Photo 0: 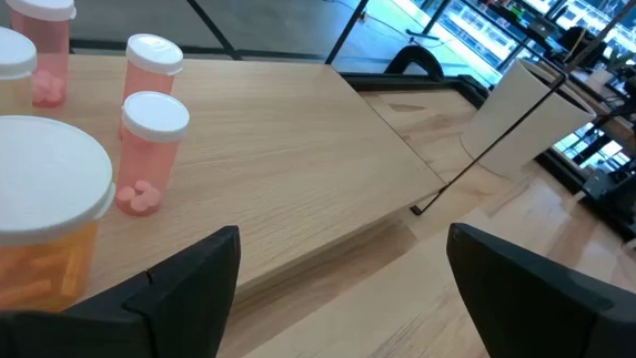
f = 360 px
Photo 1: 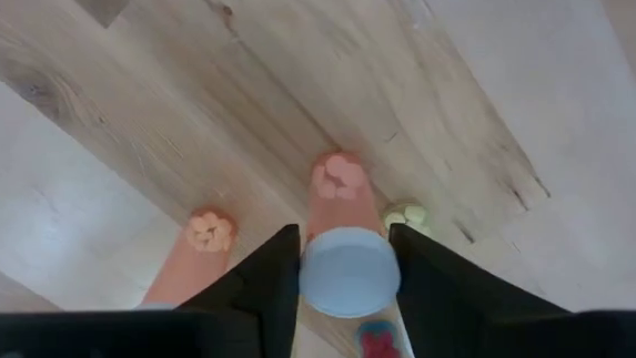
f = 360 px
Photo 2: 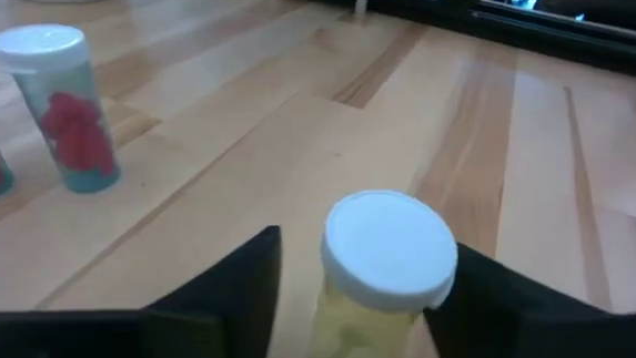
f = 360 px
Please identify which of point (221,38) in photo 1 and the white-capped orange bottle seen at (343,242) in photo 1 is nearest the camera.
white-capped orange bottle seen at (343,242) in photo 1
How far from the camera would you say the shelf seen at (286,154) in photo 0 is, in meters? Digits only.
0.28
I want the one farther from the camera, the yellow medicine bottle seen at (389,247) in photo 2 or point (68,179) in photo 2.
point (68,179) in photo 2
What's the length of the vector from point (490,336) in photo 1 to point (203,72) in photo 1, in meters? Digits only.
0.12
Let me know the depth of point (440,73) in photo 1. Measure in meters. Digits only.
0.13
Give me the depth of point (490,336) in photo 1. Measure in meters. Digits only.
0.06
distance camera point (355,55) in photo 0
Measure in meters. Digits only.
2.76
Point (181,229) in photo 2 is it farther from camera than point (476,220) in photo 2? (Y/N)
N
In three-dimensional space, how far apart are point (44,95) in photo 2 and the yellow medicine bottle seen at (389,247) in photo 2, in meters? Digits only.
0.13
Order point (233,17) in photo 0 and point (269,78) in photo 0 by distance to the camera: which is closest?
point (269,78) in photo 0
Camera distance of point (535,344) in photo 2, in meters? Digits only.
0.05
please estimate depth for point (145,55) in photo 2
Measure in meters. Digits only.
0.26
